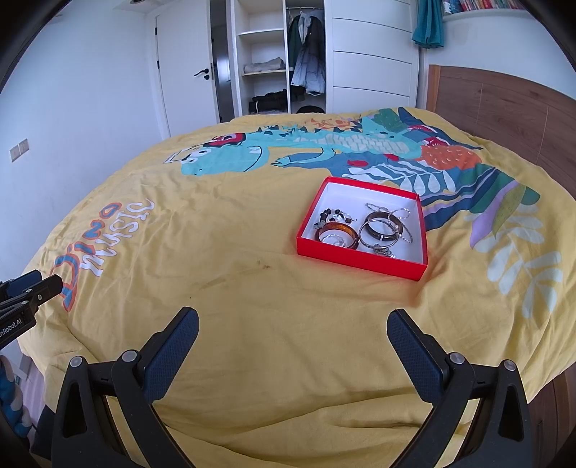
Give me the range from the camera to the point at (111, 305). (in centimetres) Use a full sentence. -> The point at (111, 305) appears at a camera distance of 26.6 centimetres.
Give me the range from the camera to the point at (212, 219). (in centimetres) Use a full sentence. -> The point at (212, 219) appears at a camera distance of 43.6 centimetres.
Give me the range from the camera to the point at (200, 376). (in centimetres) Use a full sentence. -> The point at (200, 376) appears at a camera distance of 20.4 centimetres.
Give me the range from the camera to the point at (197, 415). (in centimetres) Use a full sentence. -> The point at (197, 415) appears at a camera distance of 17.0 centimetres.
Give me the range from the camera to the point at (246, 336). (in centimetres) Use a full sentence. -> The point at (246, 336) appears at a camera distance of 24.6 centimetres.
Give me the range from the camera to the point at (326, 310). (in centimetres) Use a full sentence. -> The point at (326, 310) appears at a camera distance of 26.6 centimetres.
